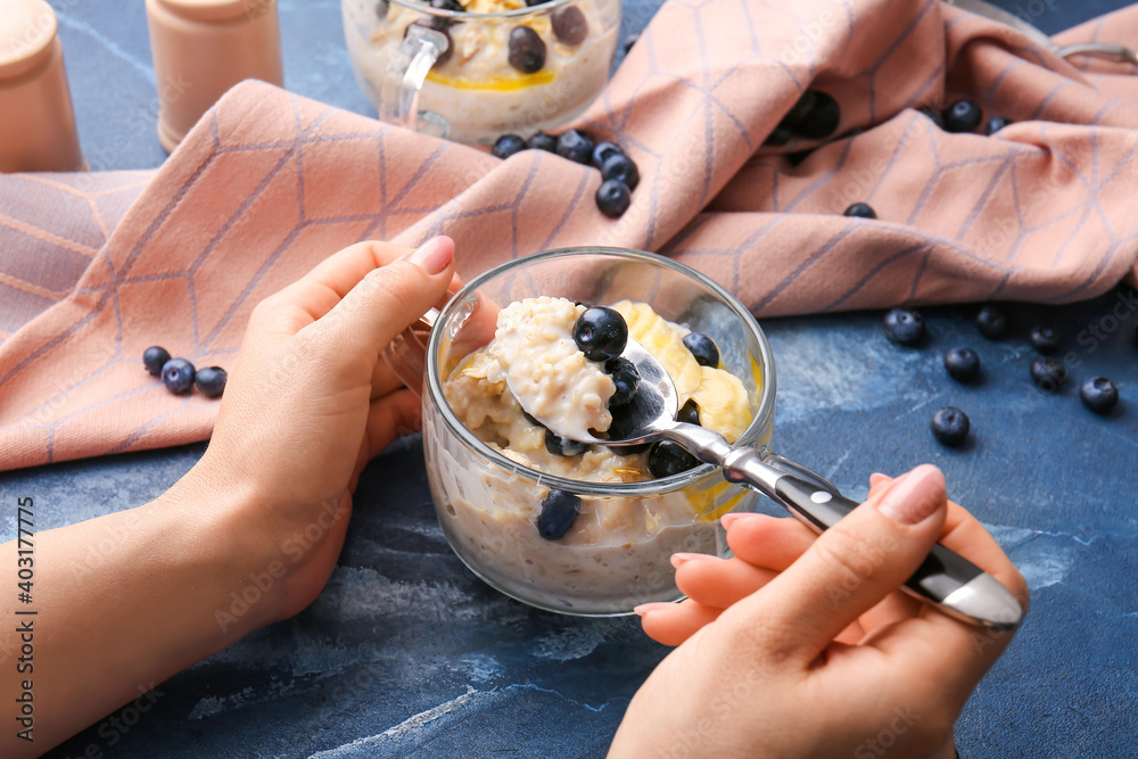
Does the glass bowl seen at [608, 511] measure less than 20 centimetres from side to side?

yep

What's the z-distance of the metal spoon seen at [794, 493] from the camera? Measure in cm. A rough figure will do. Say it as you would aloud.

forty-one centimetres

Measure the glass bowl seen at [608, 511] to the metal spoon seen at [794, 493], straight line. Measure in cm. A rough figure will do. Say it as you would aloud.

six centimetres

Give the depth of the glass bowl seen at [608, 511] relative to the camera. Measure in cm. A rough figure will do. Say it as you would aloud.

forty-four centimetres

